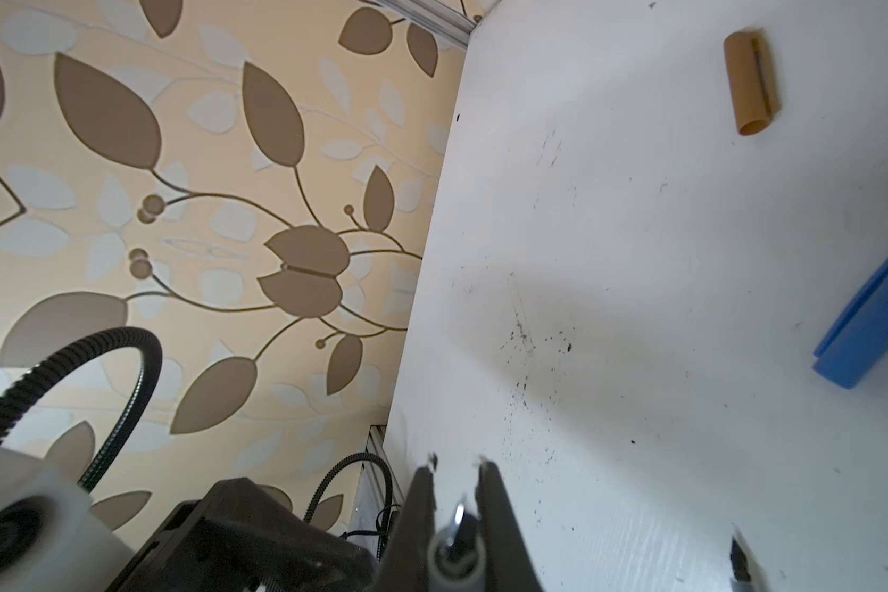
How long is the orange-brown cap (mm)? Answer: 58 mm.
